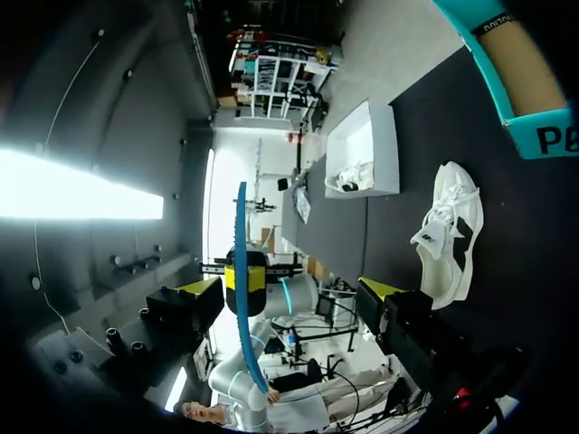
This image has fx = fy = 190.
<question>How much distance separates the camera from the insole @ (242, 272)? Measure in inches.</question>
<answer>6 inches</answer>
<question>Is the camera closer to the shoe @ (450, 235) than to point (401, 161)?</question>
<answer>yep</answer>
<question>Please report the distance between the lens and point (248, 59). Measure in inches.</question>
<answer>96 inches</answer>
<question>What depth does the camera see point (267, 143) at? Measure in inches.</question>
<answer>188 inches</answer>
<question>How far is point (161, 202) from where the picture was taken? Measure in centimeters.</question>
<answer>208 centimeters</answer>
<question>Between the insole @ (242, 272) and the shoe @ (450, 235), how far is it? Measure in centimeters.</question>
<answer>32 centimeters</answer>
